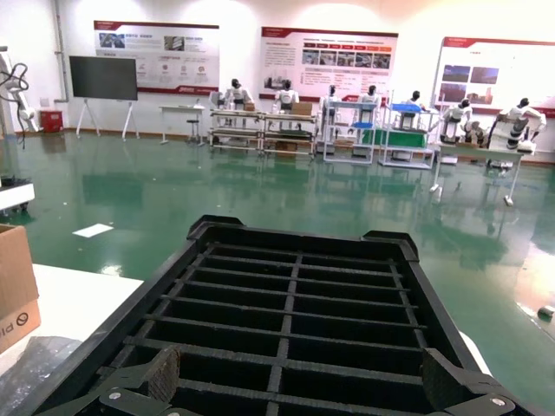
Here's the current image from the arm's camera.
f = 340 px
Query: If you measured straight from the point at (153,84) to the point at (501,271) with a ruler, what would you get?
Result: That's roughly 20.0 feet.
Query: Depth to the point at (427,149), please.
Result: I'd say 17.5 feet.
Query: So which is further, the point at (347,247) or the point at (388,186)?
Result: That would be the point at (388,186).
Query: Relative to the camera, is the point at (136,197) farther off than the point at (501,271)?
Result: Yes.
Query: How far off is the point at (153,84) from whoever took this picture?
Result: Around 20.3 feet.
Query: how far is it the point at (136,197) to the point at (388,186)
Result: Around 10.1 feet, point to point.
